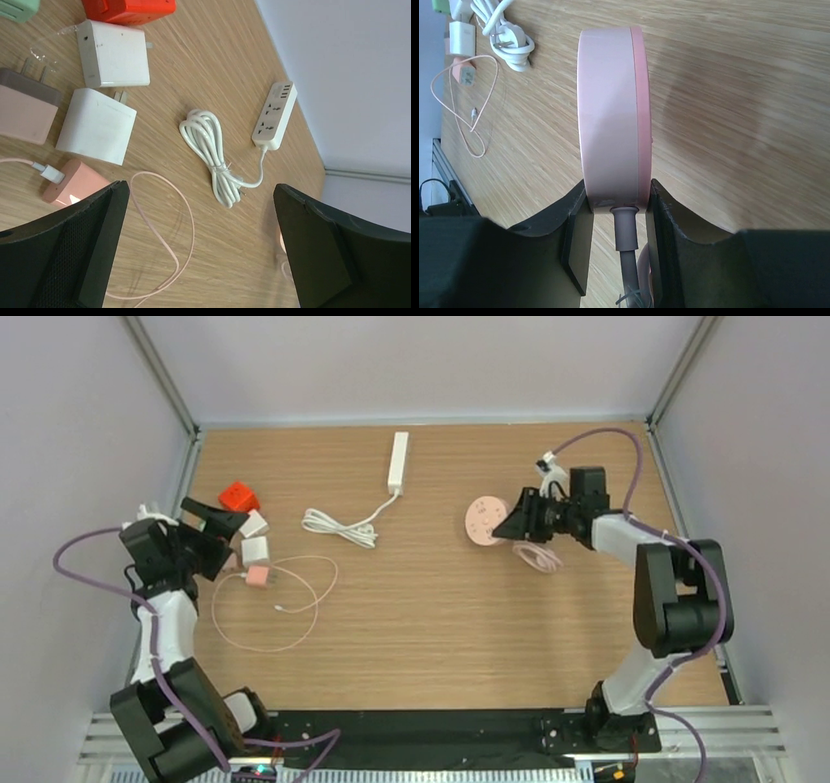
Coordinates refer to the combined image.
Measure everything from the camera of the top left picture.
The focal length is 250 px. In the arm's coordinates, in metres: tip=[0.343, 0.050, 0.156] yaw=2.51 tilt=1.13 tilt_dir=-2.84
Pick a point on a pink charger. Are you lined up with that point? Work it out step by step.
Pink charger: at (68, 182)
Going straight down, the gripper lands at: (96, 170)
Offset right in the picture ≈ -0.024 m
Offset up in the picture ≈ -0.008 m
Picture right, in the arm's axes = (cos(yaw), sin(yaw)) = (cos(2.51), sin(2.51)) = (-0.807, 0.590)
Picture up, in the arm's axes = (-sin(yaw), cos(yaw)) = (-0.590, -0.807)
Move = offset right · picture right + offset up · picture up = -0.024 · (-0.807, 0.590) + (-0.008) · (-0.590, -0.807) = (0.024, -0.008) m
New position = tip + move = (0.343, 0.050) + (0.024, -0.008) = (0.367, 0.042) m
Length of the move = √(0.024² + (-0.008)²) = 0.025 m
Lined up (within 0.02 m)? 0.025 ≥ 0.02, so no
